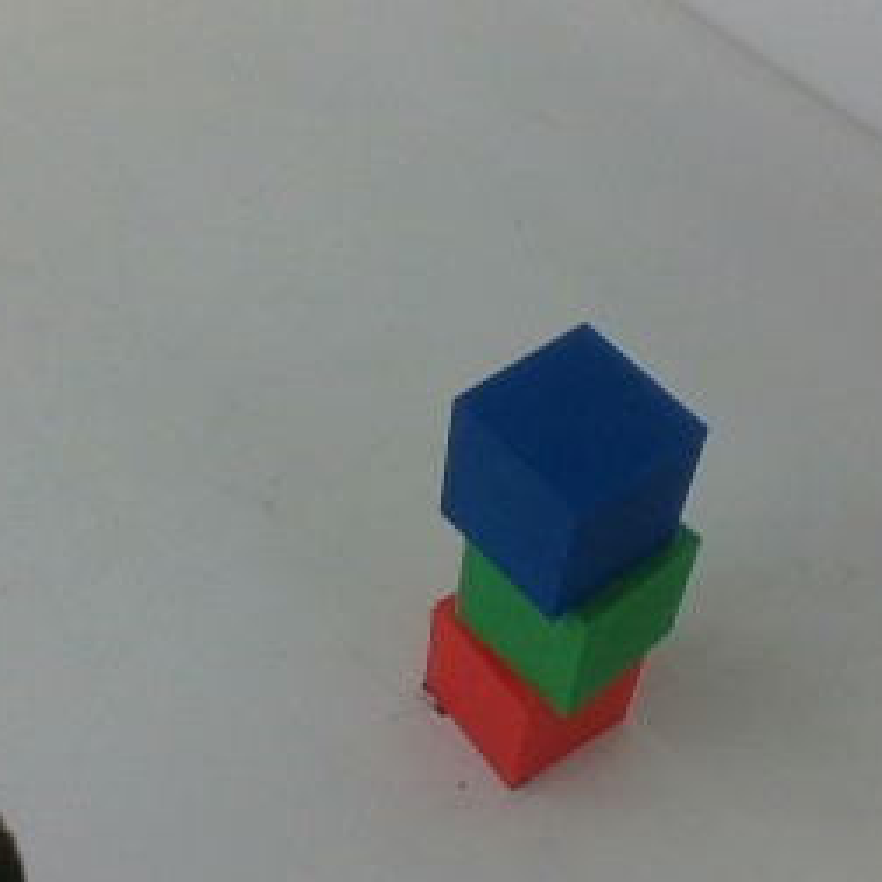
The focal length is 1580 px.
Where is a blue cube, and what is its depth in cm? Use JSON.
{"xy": [579, 442], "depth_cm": 42.5}
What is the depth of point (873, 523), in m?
0.614
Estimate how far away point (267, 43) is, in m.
0.760
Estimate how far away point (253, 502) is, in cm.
58.9
